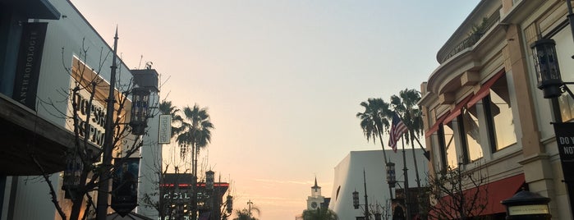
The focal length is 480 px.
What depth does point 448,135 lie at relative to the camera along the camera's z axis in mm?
25906

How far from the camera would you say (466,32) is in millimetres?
23484

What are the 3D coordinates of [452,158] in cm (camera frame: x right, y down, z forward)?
(874, 253, 2516)

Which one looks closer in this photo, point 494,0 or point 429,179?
point 494,0

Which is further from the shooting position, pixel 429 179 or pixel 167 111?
pixel 167 111

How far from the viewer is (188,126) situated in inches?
1905

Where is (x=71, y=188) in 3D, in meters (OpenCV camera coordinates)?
(-5.01, 1.82, 11.08)

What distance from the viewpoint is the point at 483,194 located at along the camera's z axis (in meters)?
20.3

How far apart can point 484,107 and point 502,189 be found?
13.5ft

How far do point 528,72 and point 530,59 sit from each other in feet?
1.52

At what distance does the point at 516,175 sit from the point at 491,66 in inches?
187

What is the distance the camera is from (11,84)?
16.5 metres

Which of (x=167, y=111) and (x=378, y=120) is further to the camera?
(x=378, y=120)

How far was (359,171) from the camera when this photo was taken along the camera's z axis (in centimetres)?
7956

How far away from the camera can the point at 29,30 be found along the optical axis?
17281mm

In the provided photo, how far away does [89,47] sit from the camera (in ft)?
76.5

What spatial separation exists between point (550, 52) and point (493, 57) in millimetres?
10453

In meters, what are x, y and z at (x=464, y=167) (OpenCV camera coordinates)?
(8.23, 2.65, 22.16)

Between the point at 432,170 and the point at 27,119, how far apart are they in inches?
878

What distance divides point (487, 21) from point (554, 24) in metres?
6.01

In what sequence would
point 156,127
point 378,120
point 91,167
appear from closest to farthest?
1. point 91,167
2. point 156,127
3. point 378,120

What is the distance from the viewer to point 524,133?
17156 mm

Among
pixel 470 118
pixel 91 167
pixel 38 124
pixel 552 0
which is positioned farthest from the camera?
pixel 470 118
